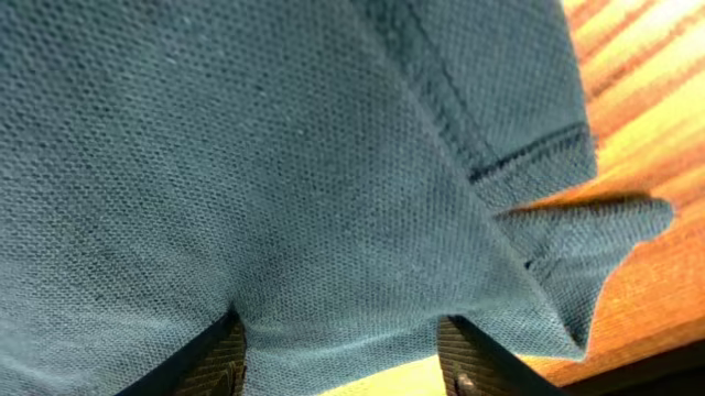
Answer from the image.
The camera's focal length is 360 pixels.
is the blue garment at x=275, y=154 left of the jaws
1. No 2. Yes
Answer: 2
